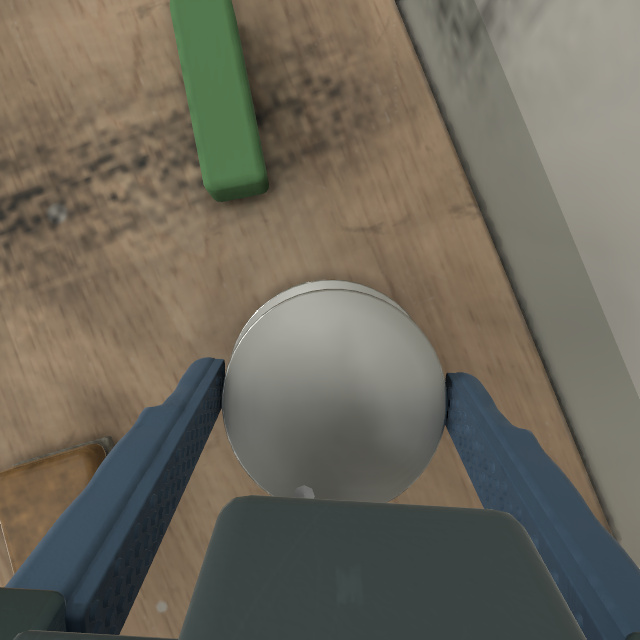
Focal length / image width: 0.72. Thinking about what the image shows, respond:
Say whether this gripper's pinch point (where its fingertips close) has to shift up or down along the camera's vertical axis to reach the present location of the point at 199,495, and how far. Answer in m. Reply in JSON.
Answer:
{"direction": "down", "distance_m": 0.077}

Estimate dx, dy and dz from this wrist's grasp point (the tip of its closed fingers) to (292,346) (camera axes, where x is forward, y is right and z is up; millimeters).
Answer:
(-12, -14, 15)

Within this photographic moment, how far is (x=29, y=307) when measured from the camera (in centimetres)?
27.2

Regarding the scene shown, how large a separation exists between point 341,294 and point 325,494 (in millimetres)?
66

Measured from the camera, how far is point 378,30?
10.99 inches

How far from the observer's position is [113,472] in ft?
0.327

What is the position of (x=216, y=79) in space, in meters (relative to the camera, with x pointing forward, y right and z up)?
(0.249, -0.055, 0.129)

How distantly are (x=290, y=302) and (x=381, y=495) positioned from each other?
7.0 centimetres

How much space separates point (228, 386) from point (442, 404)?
71 millimetres

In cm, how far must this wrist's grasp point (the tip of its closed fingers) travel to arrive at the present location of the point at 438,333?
12.4

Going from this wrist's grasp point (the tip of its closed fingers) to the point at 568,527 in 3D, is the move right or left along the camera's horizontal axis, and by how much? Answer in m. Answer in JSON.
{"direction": "right", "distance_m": 0.044}

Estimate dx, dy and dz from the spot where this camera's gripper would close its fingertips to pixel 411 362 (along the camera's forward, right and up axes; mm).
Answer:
(-12, 25, 10)

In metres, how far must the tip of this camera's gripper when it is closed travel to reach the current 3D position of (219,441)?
0.129

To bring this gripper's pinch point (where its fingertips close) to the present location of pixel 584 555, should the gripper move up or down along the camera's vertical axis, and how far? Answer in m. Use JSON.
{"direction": "down", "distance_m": 0.019}

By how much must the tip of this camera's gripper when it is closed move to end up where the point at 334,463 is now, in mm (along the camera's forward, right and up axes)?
(-14, 0, -23)

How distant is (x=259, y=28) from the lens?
279 mm

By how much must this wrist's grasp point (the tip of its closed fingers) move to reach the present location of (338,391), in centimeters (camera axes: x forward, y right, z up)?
(-1.2, 0.1, 0.0)

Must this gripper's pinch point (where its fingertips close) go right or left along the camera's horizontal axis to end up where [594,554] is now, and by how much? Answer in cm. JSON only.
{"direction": "right", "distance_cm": 4.5}

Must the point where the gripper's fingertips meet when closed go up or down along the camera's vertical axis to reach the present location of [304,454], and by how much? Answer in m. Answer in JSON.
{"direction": "down", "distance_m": 0.020}

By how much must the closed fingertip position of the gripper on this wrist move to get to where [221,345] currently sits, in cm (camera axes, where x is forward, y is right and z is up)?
(10.5, -6.2, 0.9)
